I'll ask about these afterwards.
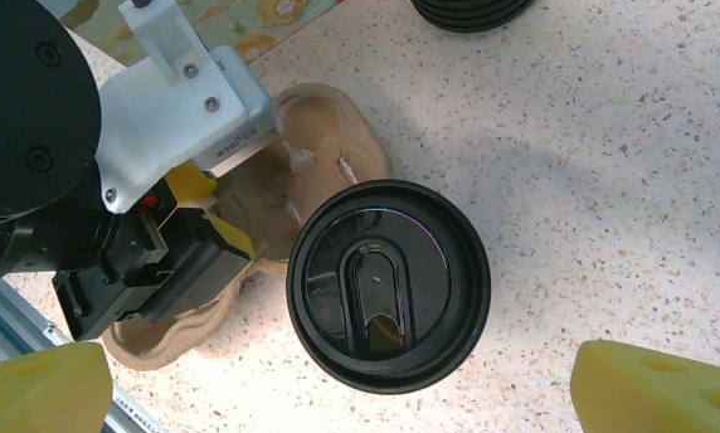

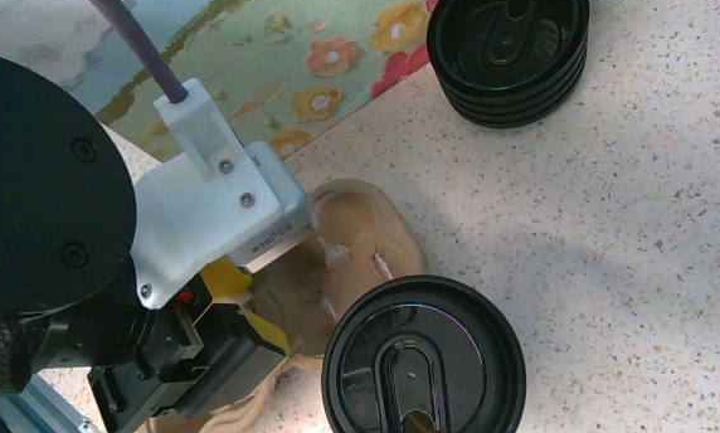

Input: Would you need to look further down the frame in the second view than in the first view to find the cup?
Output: yes
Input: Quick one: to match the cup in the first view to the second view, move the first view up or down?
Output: down
